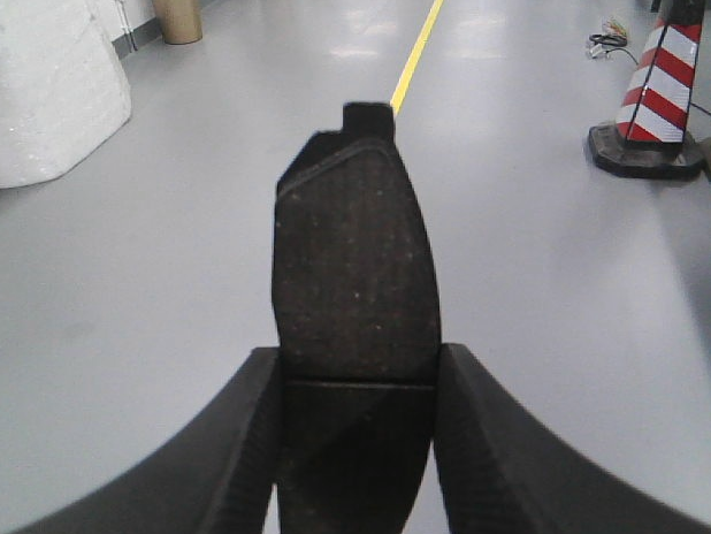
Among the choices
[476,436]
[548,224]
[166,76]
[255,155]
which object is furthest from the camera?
[166,76]

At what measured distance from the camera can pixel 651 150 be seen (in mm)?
2107

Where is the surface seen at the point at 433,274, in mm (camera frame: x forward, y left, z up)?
(126, -17, -2)

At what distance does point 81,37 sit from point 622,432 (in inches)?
94.32

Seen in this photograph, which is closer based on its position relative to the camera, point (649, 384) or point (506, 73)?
point (649, 384)

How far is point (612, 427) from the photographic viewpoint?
1.285 metres

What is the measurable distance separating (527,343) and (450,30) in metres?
2.682

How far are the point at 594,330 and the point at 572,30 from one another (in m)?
2.612

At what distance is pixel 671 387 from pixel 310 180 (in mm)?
1483

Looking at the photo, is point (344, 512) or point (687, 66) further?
point (687, 66)

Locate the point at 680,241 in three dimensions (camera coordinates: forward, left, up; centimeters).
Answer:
(179.8, -102.5, 8.3)

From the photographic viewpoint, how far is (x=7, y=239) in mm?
1966

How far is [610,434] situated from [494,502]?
4.433 feet

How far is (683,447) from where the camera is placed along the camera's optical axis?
48.85 inches

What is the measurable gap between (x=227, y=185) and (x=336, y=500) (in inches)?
83.68

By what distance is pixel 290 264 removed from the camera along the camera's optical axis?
5.02 inches

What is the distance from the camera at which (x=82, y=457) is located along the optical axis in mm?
1278

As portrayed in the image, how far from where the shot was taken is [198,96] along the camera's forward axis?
9.556 ft

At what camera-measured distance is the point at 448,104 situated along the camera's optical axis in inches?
105.82

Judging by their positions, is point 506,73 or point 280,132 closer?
point 280,132

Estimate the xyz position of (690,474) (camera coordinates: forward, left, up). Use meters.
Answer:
(1.192, -0.692, -0.428)

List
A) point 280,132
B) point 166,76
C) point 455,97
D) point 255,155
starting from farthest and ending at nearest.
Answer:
point 166,76 → point 455,97 → point 280,132 → point 255,155

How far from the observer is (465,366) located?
115 mm
